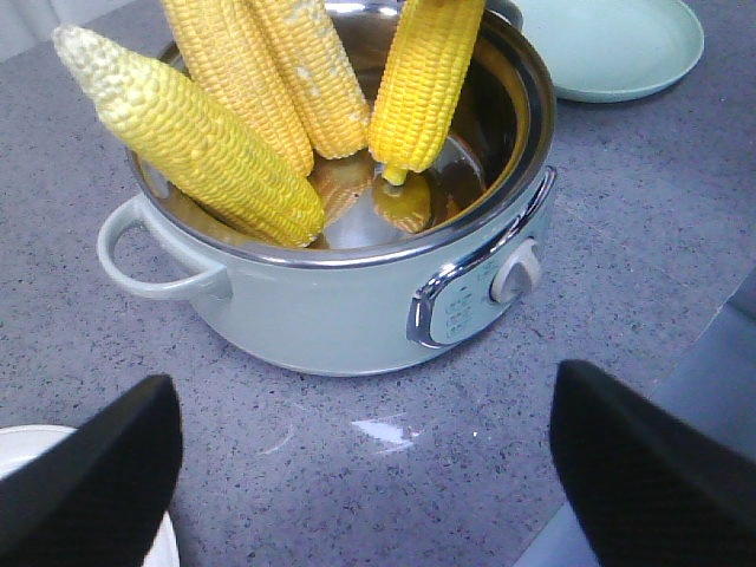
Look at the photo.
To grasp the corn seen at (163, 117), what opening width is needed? That'd be about 4.3 centimeters.
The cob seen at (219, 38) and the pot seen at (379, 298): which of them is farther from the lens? The cob sits farther back.
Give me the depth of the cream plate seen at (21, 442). 33.2 centimeters, roughly.
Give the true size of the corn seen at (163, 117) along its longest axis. Around 17.2 centimeters, longest side.
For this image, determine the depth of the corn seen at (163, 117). Looks like 25.6 centimeters.
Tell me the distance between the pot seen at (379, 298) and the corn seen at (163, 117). Roughly 12.8 centimeters in a straight line.
